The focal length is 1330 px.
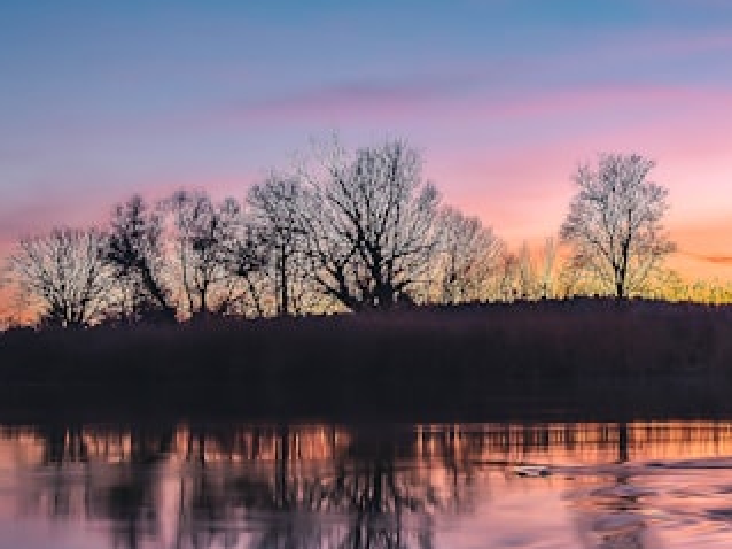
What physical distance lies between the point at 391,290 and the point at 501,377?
19.9m

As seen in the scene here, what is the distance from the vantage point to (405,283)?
6224 cm

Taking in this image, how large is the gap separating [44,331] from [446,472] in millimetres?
41112

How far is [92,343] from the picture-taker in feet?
163

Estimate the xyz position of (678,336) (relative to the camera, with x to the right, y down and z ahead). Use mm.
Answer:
(9457, 1891, 39526)

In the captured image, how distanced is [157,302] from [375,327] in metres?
34.7

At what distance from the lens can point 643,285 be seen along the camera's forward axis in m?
63.6

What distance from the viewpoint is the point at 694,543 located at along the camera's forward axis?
966 centimetres

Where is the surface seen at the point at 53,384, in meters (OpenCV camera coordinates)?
(-11.89, 4.28, 53.12)

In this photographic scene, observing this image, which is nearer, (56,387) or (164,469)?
(164,469)

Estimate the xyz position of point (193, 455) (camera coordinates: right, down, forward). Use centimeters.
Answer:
(-232, 250, 1871)

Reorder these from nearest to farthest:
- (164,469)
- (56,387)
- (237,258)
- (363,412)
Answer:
(164,469), (363,412), (56,387), (237,258)

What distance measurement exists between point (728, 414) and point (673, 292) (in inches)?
1510

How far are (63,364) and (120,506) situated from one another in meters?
40.3

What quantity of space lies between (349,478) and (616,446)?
5.20 metres

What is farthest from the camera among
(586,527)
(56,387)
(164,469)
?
(56,387)

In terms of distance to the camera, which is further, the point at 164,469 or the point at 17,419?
the point at 17,419

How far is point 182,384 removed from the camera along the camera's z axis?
46.8 meters

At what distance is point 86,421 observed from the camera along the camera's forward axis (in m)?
28.1

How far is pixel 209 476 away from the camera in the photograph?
1573 centimetres

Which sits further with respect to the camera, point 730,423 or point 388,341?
point 388,341

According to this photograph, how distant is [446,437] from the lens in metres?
20.6

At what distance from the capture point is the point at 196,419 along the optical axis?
2807cm
